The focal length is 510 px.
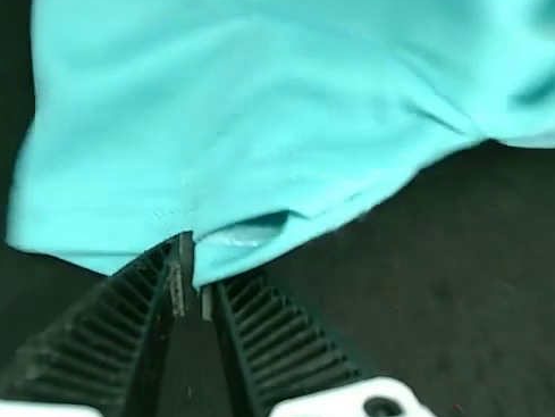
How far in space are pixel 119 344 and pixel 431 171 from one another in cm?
13.5

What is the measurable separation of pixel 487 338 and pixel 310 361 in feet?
0.37

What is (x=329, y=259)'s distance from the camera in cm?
18.6

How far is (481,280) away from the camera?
186 mm

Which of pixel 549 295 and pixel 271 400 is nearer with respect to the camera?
pixel 271 400

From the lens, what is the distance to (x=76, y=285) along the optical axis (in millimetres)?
182

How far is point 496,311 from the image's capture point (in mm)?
184

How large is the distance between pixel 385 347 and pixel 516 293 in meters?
0.05

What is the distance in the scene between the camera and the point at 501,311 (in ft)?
0.60

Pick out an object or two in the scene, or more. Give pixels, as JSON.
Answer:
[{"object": "teal shirt", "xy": [253, 84]}]

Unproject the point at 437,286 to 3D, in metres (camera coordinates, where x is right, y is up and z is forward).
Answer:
(0.056, -0.027, 0.185)

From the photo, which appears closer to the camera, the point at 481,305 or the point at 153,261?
the point at 153,261

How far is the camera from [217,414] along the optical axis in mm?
179

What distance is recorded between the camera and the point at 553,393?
0.593 feet

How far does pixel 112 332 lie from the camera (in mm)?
94

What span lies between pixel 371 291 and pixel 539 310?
0.06 meters

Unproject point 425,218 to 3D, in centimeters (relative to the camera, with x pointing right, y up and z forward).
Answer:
(5.3, -0.4, 18.8)

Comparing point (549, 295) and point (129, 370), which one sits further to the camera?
point (549, 295)
